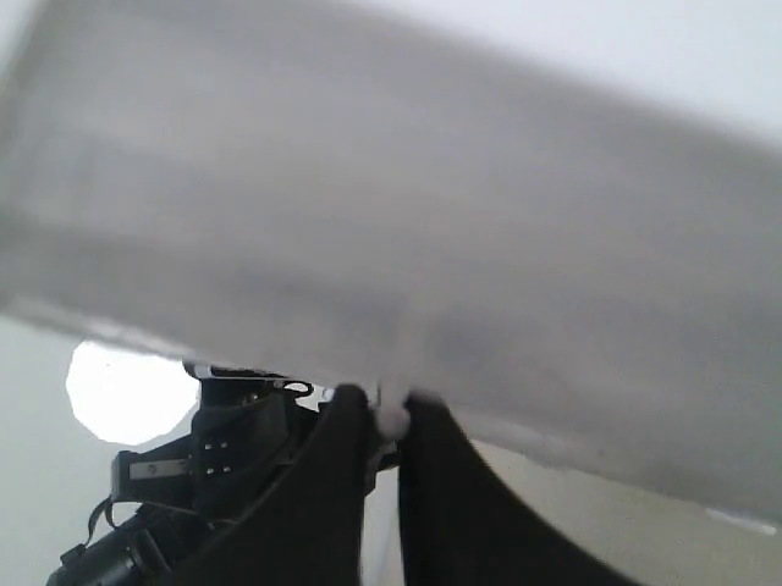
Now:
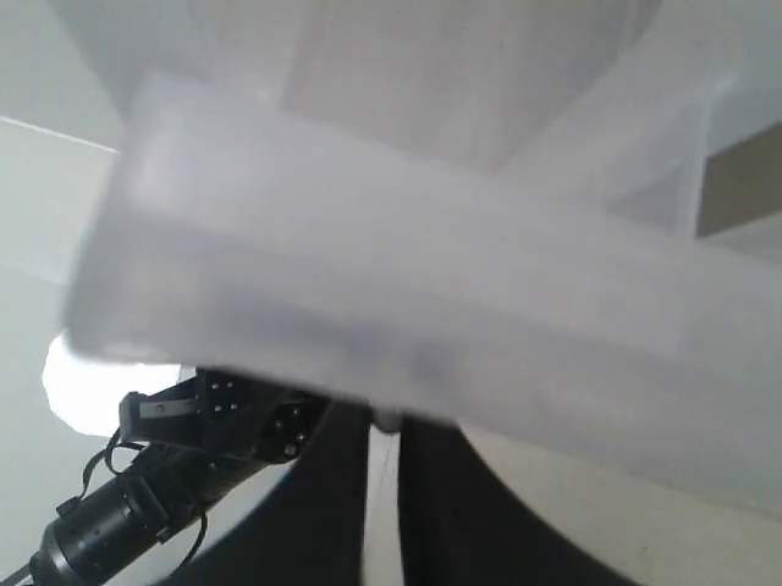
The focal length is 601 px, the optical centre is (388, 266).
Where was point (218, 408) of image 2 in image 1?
[210, 470]
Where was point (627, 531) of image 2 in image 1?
out of view
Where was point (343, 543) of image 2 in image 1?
on the gripper
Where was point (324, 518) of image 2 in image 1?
on the gripper
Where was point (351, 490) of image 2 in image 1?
on the gripper
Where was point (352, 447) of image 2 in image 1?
on the gripper
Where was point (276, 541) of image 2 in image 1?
on the gripper
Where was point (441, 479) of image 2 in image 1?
on the gripper
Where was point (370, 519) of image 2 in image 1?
on the gripper
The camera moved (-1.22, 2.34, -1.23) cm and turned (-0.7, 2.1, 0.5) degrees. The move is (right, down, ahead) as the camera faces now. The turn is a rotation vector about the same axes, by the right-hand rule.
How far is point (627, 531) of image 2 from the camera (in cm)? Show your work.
In image 1: out of view, so can't triangulate
Depth ~ 32.4 cm
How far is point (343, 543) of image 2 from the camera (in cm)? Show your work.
In image 1: it moves with the camera, so can't triangulate
Depth ~ 6.7 cm
